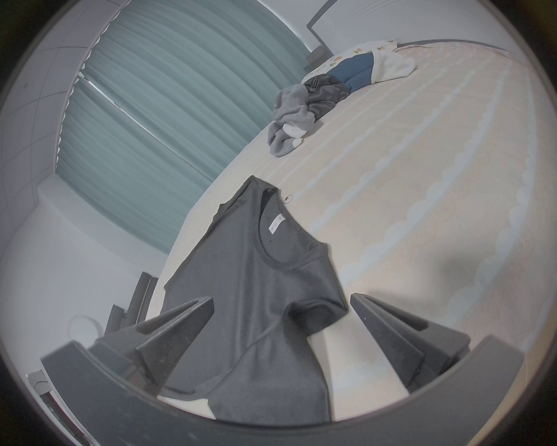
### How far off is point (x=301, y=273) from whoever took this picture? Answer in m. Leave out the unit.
0.158

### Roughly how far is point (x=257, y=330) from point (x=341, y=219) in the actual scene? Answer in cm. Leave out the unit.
16.1

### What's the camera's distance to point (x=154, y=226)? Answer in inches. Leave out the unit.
75.4

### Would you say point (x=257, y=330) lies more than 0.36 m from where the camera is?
No.

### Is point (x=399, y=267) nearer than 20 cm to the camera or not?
Yes.

